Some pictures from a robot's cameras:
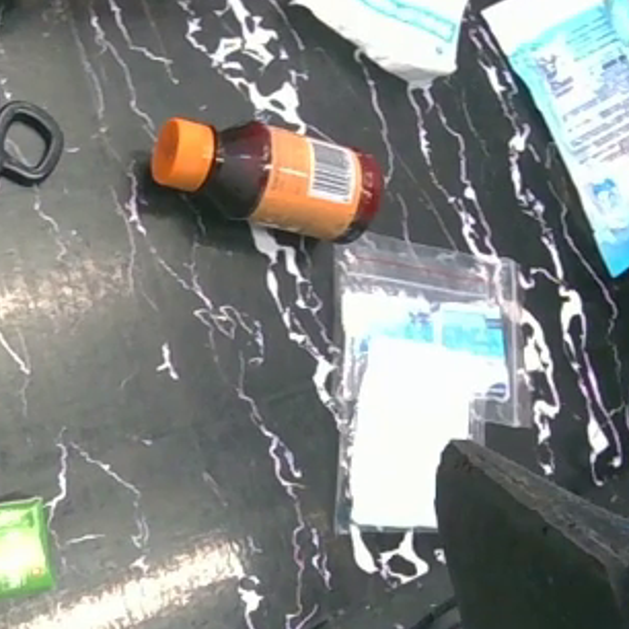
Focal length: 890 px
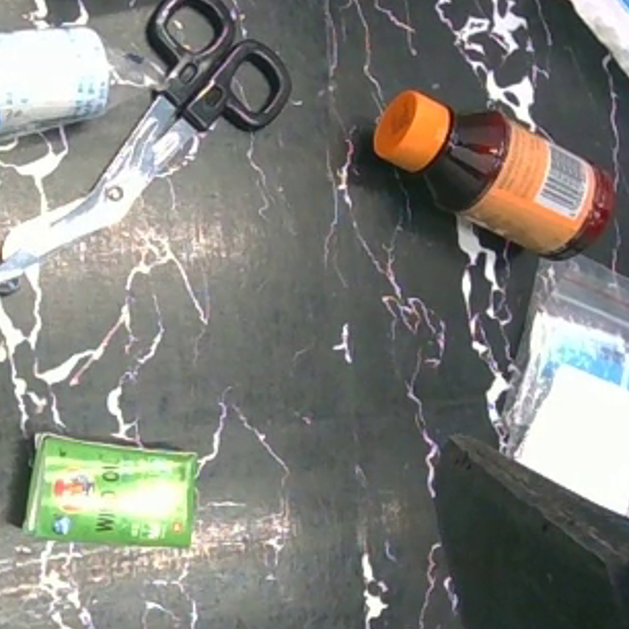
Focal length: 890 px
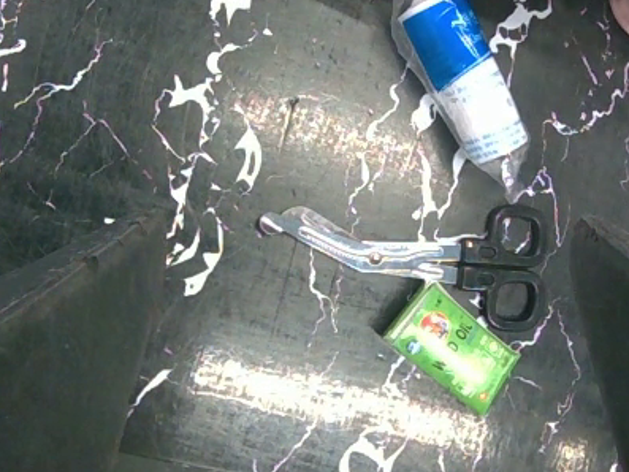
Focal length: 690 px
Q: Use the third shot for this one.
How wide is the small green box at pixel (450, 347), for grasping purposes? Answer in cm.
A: Somewhere near 3.3 cm.
